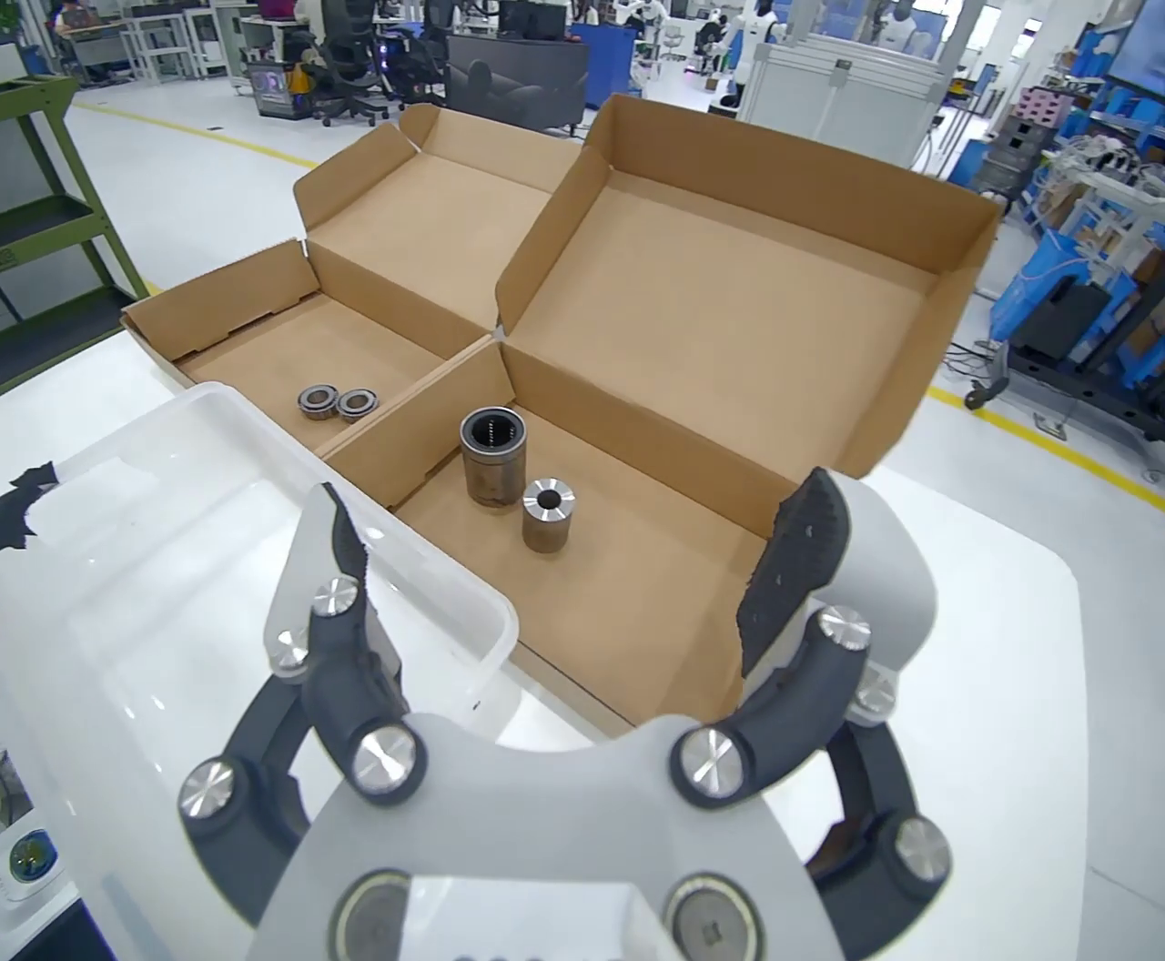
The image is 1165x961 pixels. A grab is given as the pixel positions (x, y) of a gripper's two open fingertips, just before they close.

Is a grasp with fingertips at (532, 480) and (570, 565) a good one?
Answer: No

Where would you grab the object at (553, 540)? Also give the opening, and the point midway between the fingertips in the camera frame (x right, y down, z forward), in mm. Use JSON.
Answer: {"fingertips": [[512, 519], [584, 522]], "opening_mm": 57, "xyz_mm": [-16, 46, 339]}

